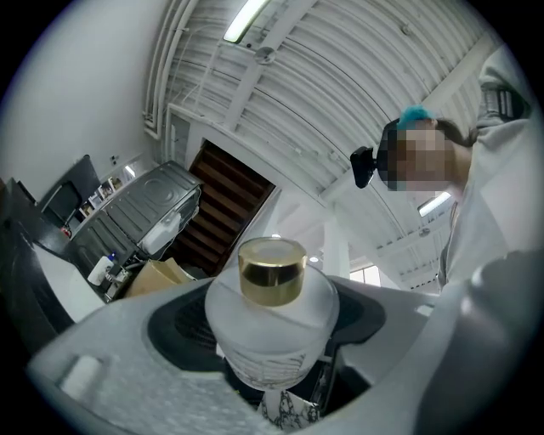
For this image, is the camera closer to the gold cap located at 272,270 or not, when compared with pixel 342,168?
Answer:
Yep
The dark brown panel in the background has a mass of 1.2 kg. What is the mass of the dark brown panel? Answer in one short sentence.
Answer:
The dark brown panel has a mass of 1.2 kg.
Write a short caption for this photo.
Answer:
Wide-angle gripper view in a high-ceilinged workspace
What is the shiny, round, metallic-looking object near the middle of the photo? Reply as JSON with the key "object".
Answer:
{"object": "cap"}
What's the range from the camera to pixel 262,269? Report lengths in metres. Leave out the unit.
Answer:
0.07
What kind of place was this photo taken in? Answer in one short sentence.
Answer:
It was taken indoors, in a room with white walls and a high, ribbed white ceiling.
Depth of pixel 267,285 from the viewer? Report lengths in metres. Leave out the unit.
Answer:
0.07
